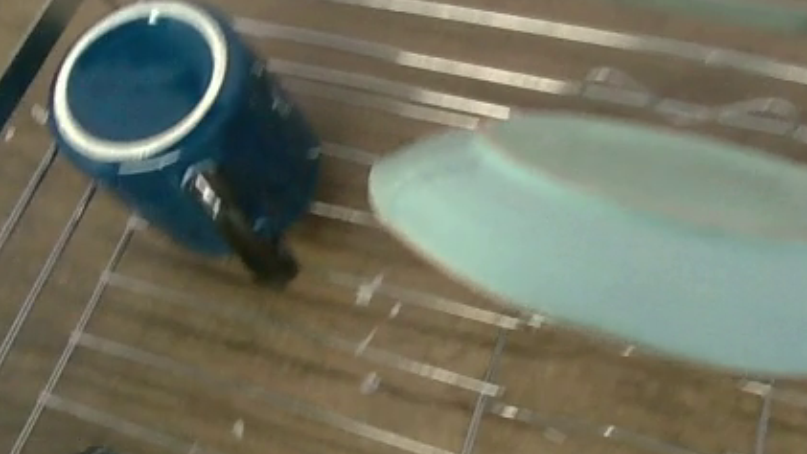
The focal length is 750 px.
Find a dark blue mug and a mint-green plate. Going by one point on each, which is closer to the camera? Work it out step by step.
Dark blue mug: pixel (169, 112), depth ≈ 28.1 cm
Mint-green plate: pixel (715, 253), depth ≈ 17.6 cm
Comparison: 17.6 < 28.1
Closer to the camera: mint-green plate
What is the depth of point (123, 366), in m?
0.36
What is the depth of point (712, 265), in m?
0.17
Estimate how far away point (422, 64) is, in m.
0.41
